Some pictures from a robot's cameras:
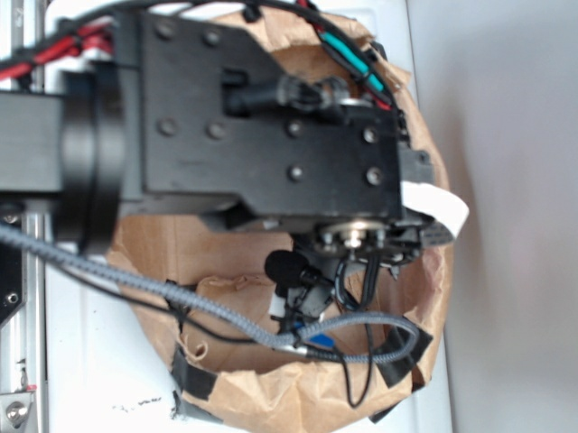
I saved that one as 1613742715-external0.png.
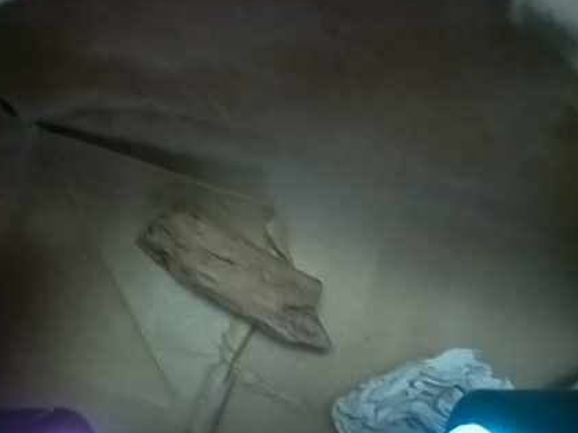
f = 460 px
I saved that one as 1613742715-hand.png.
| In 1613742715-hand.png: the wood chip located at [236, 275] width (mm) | 21 |
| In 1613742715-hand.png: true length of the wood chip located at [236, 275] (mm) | 64 |
